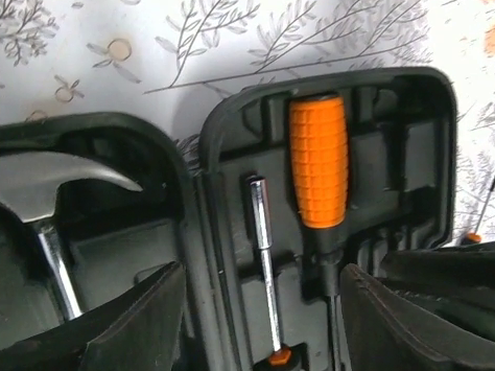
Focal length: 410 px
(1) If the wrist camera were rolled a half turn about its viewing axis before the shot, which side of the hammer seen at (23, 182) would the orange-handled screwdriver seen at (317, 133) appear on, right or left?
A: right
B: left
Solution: B
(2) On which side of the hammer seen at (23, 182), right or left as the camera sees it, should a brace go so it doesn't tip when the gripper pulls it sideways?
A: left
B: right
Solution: B
